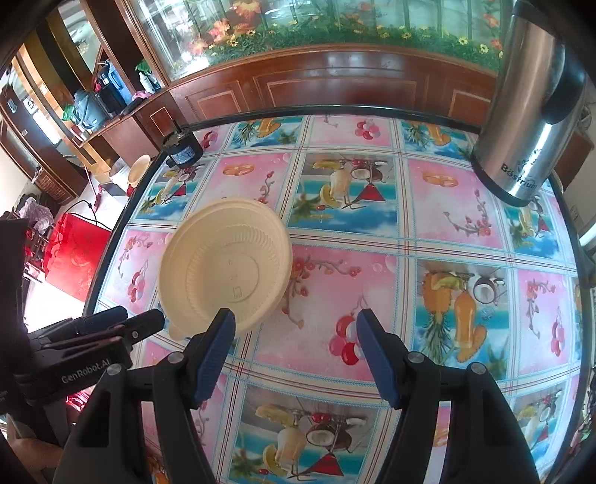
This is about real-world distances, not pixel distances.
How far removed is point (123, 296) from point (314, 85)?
3.403ft

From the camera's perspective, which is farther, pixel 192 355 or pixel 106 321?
pixel 106 321

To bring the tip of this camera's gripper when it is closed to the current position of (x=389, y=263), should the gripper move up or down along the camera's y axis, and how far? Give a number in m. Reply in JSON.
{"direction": "up", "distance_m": 0.025}

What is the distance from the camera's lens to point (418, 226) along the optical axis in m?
0.226

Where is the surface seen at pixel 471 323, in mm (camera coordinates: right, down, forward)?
(173, 70, 170)

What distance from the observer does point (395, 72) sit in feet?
2.194

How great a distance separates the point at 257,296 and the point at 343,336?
3.67 inches

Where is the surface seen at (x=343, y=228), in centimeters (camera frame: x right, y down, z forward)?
(5.1, -2.6, 24.3)

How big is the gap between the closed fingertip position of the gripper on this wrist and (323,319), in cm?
8.3

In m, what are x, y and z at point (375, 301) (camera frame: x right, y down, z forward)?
(0.075, 0.046, 0.202)

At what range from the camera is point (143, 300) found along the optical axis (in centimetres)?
25.3

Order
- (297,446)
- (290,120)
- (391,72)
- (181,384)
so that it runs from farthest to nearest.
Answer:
(391,72)
(290,120)
(297,446)
(181,384)

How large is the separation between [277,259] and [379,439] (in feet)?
0.677

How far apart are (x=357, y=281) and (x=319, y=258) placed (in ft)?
0.148

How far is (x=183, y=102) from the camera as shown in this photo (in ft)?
3.095

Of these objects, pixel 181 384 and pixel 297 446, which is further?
pixel 297 446

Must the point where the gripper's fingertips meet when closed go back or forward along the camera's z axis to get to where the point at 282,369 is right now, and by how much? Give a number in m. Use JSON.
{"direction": "forward", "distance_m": 0.061}

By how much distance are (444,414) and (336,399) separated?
108 millimetres

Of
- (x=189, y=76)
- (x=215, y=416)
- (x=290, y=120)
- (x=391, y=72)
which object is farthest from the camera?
(x=189, y=76)

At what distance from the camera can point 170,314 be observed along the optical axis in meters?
0.185

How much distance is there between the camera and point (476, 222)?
21.3 cm

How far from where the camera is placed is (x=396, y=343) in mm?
83

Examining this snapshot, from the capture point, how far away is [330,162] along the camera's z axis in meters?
0.289

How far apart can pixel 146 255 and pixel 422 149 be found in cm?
43.4

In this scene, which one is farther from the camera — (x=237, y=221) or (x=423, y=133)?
(x=423, y=133)

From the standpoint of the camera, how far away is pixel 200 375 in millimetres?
66

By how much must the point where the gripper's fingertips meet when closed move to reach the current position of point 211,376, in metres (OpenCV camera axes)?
(-0.033, 0.010, -0.057)
